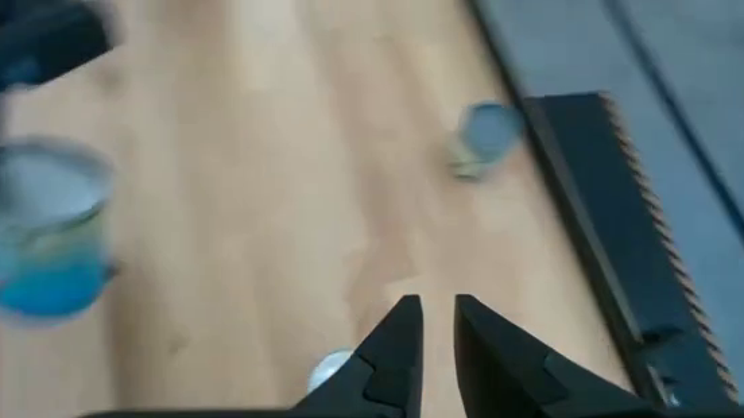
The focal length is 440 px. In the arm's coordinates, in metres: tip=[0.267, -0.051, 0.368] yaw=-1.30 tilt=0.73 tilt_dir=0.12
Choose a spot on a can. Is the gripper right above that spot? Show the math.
Can: at (38, 202)
Going straight down, the gripper lands at: (359, 381)
Offset right in the picture ≈ -0.197 m
Offset up in the picture ≈ 0.084 m
Picture right, in the arm's axes = (cos(yaw), sin(yaw)) = (cos(-1.30), sin(-1.30)) = (0.267, -0.964)
Picture up, in the arm's axes = (-sin(yaw), cos(yaw)) = (0.964, 0.267)
Move = offset right × picture right + offset up × picture up = -0.197 × (0.267, -0.964) + 0.084 × (0.964, 0.267) = (0.028, 0.212) m
New position = tip + move = (0.267, -0.051) + (0.028, 0.212) = (0.295, 0.161) m
Length of the move = √(0.028² + 0.212²) = 0.214 m
Lined up (within 0.02 m)? 0.214 ≥ 0.02, so no
